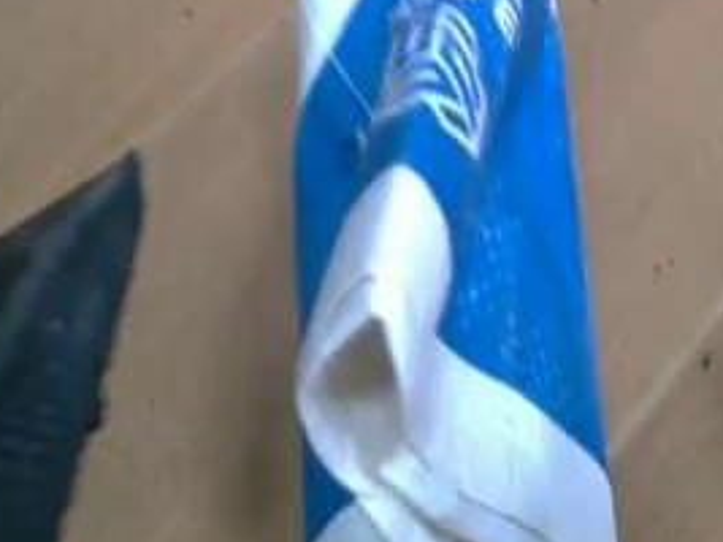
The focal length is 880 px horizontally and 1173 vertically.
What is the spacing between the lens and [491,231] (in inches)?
6.42

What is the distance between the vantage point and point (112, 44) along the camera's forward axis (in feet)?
0.984

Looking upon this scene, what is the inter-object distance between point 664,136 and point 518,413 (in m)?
0.111

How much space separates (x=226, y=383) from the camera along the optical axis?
228 millimetres

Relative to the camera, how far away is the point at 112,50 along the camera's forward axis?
29.8 centimetres

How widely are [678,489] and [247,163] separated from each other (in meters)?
0.137

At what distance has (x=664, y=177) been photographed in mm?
230

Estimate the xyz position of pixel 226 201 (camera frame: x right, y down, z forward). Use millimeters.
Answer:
(-39, -15, 256)

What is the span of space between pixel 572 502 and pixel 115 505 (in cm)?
11.8

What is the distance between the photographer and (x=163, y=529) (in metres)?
0.213

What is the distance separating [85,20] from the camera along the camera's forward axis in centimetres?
30.8

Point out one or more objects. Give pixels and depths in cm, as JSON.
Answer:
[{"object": "blue-white packet", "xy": [448, 294], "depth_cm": 15.3}]

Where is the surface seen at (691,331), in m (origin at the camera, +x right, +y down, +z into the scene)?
(0.079, 0.011, 0.209)

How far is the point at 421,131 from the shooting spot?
15.7 centimetres

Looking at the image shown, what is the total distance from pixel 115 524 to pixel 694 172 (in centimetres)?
16.1
